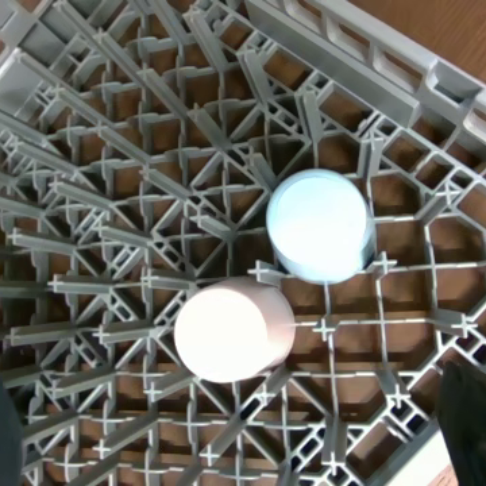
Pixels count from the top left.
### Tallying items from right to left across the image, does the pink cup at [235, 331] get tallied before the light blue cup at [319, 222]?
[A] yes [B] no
[B]

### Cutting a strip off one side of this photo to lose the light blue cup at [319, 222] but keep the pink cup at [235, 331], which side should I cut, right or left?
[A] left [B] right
[B]

